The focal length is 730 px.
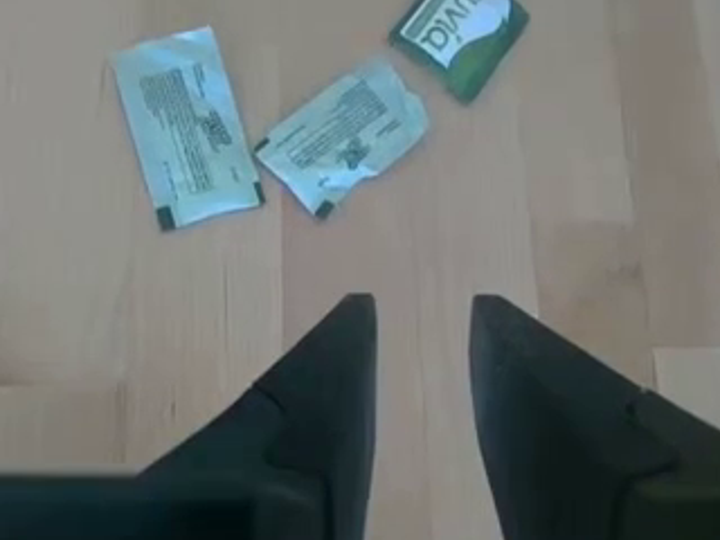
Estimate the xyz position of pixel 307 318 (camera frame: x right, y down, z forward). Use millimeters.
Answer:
(-17, 15, 235)

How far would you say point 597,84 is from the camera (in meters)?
0.292

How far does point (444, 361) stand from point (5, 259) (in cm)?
14.1

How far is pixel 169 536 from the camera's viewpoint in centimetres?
3.5

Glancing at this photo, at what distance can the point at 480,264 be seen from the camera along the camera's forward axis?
25.9 cm

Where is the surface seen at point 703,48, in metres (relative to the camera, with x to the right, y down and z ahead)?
(0.151, -0.098, 0.315)

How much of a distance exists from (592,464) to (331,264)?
179 mm

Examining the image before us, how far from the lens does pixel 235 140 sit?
0.236 meters

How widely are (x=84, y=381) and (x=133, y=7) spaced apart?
12.1cm

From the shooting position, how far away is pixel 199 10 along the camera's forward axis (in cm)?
24.2

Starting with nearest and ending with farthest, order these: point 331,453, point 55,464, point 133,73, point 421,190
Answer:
1. point 331,453
2. point 55,464
3. point 133,73
4. point 421,190

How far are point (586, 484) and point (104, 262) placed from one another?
0.180m

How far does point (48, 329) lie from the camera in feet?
0.689

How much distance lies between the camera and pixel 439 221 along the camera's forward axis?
257 millimetres

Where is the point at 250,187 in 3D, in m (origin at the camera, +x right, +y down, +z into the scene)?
(-0.035, -0.027, 0.236)

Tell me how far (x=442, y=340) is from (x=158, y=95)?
0.406ft

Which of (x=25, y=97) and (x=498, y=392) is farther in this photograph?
(x=25, y=97)

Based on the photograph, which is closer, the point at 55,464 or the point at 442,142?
the point at 55,464

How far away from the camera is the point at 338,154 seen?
0.809 feet

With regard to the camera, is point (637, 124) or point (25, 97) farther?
point (637, 124)

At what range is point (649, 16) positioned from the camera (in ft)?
1.011

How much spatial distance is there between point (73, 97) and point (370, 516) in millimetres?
160

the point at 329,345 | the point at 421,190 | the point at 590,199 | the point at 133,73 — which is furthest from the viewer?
the point at 590,199
